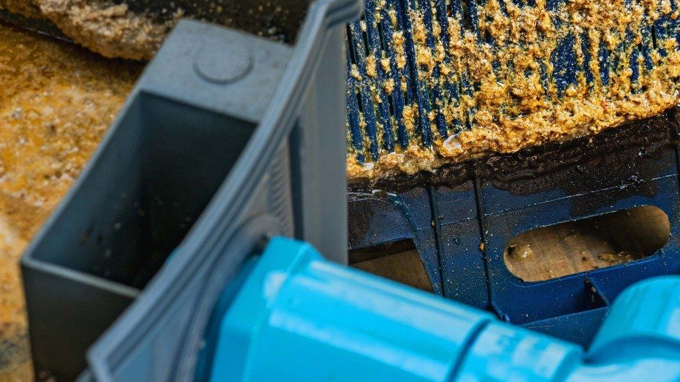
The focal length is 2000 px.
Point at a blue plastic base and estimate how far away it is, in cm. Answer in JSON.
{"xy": [605, 184], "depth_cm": 94.5}
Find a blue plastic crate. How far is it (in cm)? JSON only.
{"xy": [605, 160], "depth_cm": 93.8}
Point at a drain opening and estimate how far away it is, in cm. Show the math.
Location: (587, 244)
Edges: (505, 262), (667, 226)
Span in the image = sqrt((667 - 505)^2 + (262 - 226)^2) = 166 px
Actual span: about 8.3 cm
Distance from the camera = focal length * actual span / span in the image = 2000 * 8.3 / 166 = 100.0 cm
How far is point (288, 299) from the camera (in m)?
0.659
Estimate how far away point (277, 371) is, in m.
0.656
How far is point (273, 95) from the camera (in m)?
0.667
